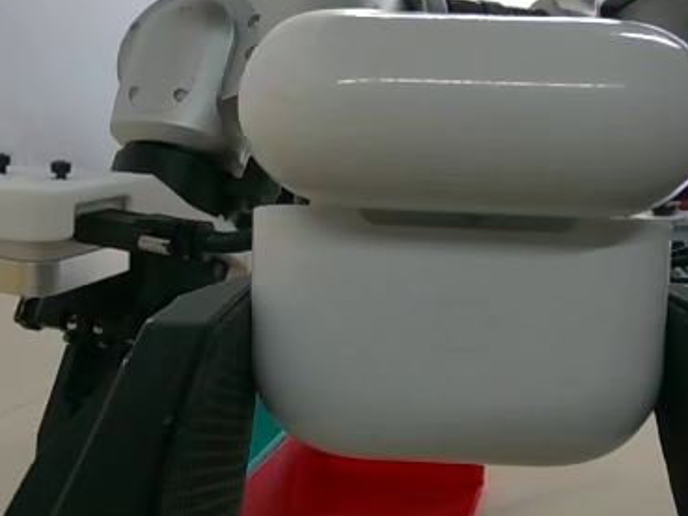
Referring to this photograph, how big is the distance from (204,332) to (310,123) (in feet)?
0.081

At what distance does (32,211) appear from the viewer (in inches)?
7.31

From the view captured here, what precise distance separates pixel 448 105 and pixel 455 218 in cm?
1.5

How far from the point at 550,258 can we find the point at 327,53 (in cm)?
3.4

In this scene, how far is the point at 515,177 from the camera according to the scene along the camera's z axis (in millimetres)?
76

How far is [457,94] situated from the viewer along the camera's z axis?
7.5 cm

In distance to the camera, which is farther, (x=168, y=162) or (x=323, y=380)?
(x=168, y=162)

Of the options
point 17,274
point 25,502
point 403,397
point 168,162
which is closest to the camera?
point 25,502

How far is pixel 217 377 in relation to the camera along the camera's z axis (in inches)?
3.12

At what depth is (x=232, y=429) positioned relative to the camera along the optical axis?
83 millimetres

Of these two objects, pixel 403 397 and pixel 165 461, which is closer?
pixel 165 461

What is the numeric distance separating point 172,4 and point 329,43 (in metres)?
0.234

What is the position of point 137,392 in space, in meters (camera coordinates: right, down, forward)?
(-0.019, 0.013, 0.070)

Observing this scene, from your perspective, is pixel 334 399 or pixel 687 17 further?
pixel 687 17

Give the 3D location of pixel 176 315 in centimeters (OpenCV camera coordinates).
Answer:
(-1.9, 0.7, 8.4)

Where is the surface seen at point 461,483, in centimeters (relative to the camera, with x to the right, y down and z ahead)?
(5.4, 10.3, 33.2)

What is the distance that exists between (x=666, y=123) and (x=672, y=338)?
0.029 meters

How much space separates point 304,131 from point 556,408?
0.042 m

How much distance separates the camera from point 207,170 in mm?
275

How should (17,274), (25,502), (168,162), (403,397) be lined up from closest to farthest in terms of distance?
(25,502) < (403,397) < (17,274) < (168,162)

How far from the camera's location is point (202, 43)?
0.274 m

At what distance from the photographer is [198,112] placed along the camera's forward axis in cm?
26.5

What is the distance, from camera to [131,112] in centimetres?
27.1
